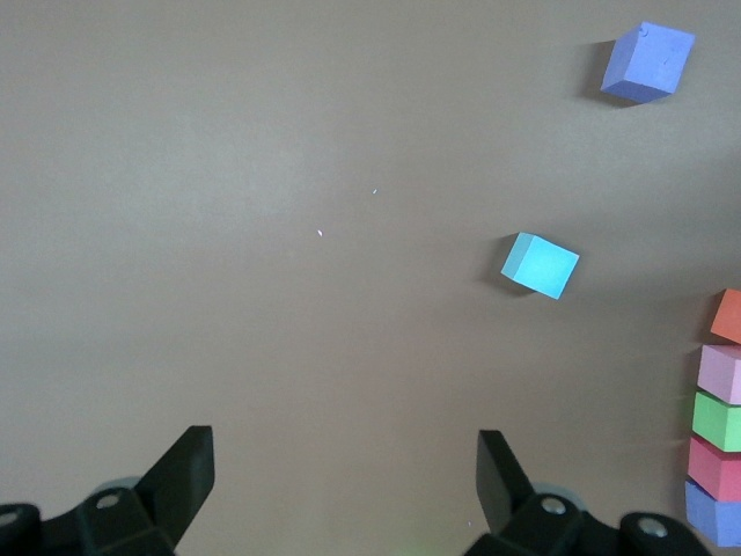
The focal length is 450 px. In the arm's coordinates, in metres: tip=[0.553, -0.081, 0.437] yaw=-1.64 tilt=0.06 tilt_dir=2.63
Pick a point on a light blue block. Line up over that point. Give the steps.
Light blue block: pixel (540, 265)
Spot straight below the gripper: (375, 281)
Offset right in the image ≈ 0.198 m
Offset up in the image ≈ 0.024 m
Image right, in the arm's axes = (cos(yaw), sin(yaw)) = (cos(-1.64), sin(-1.64)) = (-0.069, -0.998)
Image up, in the arm's axes = (-sin(yaw), cos(yaw)) = (0.998, -0.069)
Move = offset right × image right + offset up × image up = 0.198 × (-0.069, -0.998) + 0.024 × (0.998, -0.069) = (0.010, -0.199) m
New position = tip + move = (0.553, -0.081) + (0.010, -0.199) = (0.563, -0.280) m
Length of the move = √(0.010² + (-0.199)²) = 0.199 m
Lined up already (within 0.02 m)? 0.199 ≥ 0.02, so no
